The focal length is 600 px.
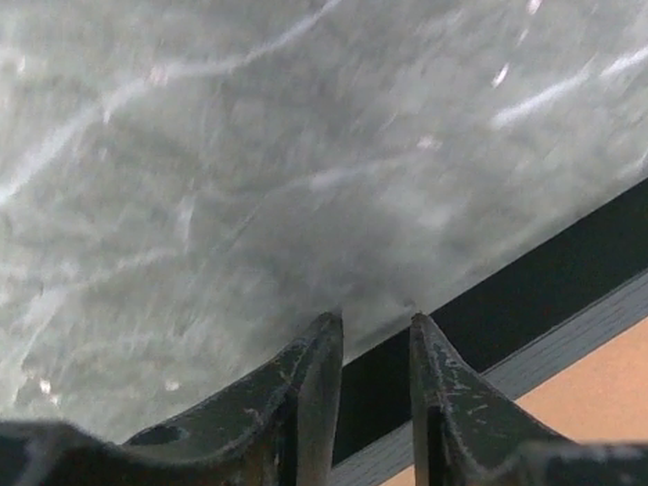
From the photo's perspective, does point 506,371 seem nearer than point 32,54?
No

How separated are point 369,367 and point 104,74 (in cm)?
9.5

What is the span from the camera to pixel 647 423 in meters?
0.223

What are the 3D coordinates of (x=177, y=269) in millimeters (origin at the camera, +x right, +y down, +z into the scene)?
(-30, 6, 131)

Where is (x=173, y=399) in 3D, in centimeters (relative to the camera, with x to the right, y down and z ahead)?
(-3.6, 3.9, 15.2)

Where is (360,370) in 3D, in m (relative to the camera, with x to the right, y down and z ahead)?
(0.010, 0.034, 0.159)

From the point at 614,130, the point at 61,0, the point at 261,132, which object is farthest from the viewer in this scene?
the point at 614,130

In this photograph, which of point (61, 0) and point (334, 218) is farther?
point (334, 218)

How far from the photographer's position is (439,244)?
5.78 inches

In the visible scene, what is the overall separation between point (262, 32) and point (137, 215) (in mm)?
43

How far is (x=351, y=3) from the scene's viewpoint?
10.9 centimetres

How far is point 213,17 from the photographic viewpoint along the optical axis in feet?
0.344

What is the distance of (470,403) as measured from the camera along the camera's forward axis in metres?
0.086

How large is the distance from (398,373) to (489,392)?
0.066 m

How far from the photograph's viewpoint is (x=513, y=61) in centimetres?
12.4

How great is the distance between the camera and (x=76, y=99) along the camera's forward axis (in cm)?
10.7

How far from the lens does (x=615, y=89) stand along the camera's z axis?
13.5cm

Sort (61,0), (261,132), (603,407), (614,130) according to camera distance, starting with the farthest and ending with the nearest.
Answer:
(603,407) > (614,130) > (261,132) > (61,0)

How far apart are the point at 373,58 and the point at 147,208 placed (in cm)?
5.3

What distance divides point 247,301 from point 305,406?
0.164 ft

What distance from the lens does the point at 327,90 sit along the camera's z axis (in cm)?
11.7

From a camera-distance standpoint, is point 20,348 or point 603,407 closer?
point 20,348
